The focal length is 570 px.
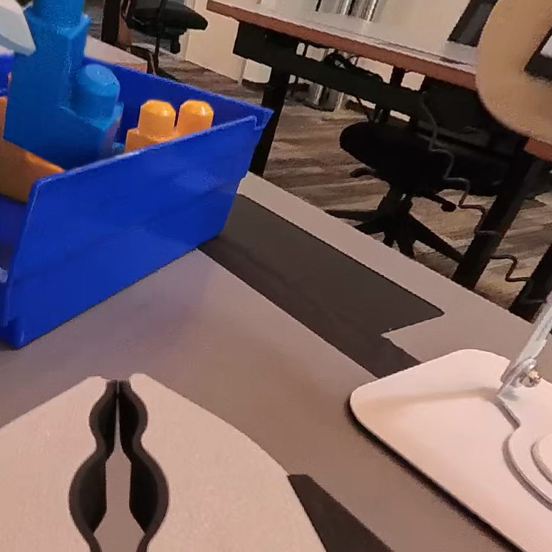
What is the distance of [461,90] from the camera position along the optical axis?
6.001 feet

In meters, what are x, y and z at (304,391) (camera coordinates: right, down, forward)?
(0.017, 0.070, 0.358)

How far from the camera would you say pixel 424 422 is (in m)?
0.356

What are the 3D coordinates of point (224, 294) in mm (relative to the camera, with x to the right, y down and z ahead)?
(-39, 15, 444)

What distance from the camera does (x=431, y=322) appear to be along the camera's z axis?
0.495 m

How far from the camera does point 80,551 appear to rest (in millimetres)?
70

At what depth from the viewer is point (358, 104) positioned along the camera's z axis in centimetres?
569.0

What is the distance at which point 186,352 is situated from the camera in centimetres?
35.9

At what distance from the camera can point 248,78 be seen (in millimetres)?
5653

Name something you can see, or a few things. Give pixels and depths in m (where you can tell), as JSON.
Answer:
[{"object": "orange block", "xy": [21, 173]}, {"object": "bin", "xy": [102, 225], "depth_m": 0.336}]

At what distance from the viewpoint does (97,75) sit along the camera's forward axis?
1.203 ft
